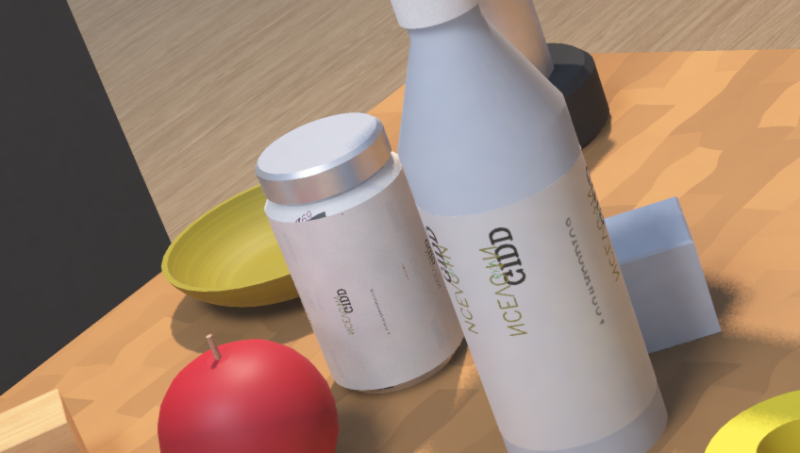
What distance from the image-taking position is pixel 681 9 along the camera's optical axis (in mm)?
3490

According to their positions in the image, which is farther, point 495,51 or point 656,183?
point 656,183

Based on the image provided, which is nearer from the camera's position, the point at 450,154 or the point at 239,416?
the point at 450,154

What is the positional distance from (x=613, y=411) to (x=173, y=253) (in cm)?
32.8

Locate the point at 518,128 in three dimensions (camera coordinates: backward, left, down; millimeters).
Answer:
(-662, -40, -33)

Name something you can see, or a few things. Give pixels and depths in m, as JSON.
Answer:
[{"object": "jar", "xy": [358, 253], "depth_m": 0.789}]

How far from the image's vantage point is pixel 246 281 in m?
0.963

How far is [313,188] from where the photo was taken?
30.69 inches

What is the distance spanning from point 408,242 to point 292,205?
1.99 inches

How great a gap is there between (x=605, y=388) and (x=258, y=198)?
345 millimetres

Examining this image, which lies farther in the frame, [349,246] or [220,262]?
[220,262]

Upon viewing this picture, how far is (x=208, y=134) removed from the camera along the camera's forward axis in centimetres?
374.3

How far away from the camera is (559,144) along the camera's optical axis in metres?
0.673

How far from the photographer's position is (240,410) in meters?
0.733

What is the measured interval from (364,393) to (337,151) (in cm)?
11.1

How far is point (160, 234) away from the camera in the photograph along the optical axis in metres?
1.473

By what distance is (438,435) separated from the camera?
2.554 ft

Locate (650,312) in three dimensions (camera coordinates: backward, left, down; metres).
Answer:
(-0.771, -0.099, 0.034)
